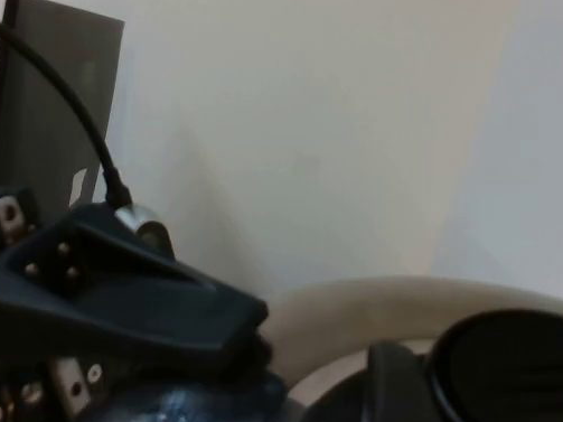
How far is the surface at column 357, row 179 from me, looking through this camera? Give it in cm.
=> 77.0 cm
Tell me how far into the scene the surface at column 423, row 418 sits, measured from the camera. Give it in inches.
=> 3.5 in
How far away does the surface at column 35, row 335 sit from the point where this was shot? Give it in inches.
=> 6.1 in
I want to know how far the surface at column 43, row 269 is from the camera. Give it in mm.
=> 174 mm
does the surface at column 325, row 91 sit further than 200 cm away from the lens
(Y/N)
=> N
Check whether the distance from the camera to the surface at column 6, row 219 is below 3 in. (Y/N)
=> N
